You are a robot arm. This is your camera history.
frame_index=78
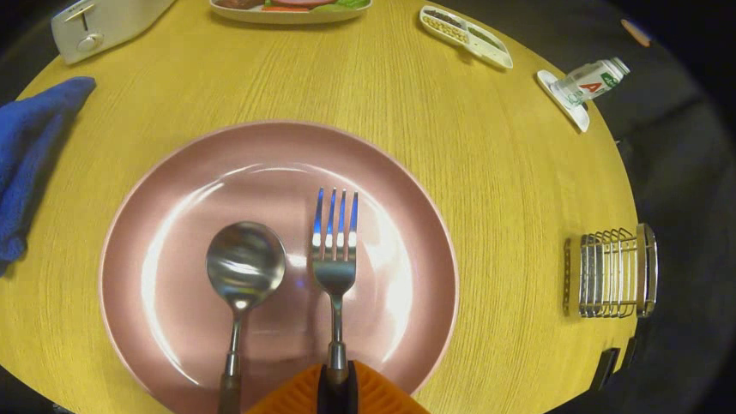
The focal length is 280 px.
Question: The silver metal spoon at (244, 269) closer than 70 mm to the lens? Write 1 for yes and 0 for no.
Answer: 0

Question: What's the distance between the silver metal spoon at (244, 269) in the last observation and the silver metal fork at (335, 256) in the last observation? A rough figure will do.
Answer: ~50 mm.

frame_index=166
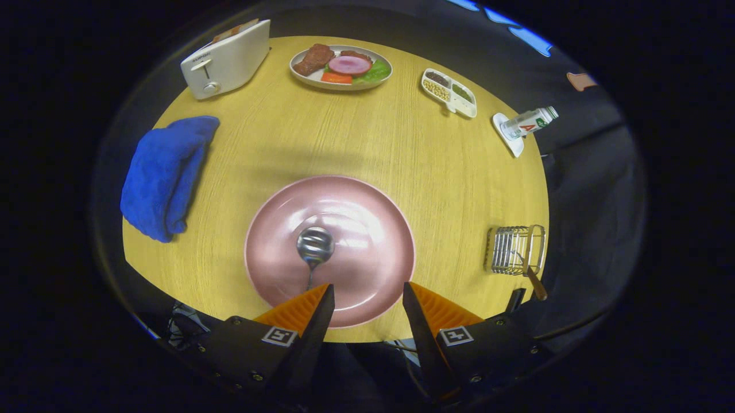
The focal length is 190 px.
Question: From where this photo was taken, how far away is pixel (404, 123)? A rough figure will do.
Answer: ~288 mm.

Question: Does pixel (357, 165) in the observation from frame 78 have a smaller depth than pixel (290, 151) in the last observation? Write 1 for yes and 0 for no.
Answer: 1

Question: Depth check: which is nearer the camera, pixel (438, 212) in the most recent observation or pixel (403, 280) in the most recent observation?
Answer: Pixel (403, 280) in the most recent observation.

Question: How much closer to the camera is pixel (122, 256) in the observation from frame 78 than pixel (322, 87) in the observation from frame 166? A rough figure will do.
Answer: 135 mm.

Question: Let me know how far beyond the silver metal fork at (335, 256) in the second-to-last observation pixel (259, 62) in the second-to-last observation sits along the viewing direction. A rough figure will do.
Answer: ~57 mm.

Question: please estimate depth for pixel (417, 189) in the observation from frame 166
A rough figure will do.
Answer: ~281 mm.

